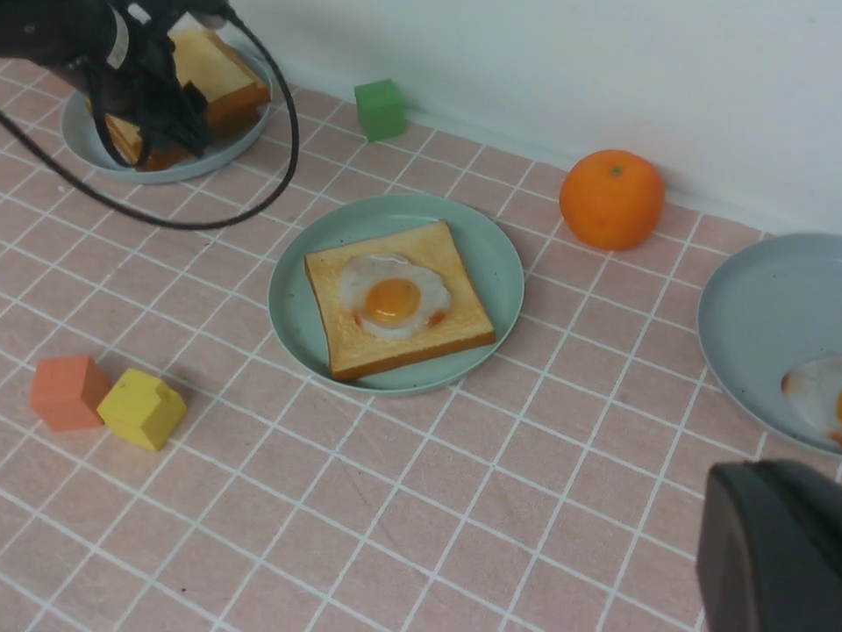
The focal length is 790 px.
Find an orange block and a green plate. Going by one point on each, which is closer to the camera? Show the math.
Orange block: at (69, 383), depth ≈ 52.5 cm
Green plate: at (381, 216), depth ≈ 65.0 cm
Compare the depths: 52.5 < 65.0
Answer: orange block
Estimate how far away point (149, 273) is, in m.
0.636
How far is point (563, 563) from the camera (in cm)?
47.4
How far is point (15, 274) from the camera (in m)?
0.644
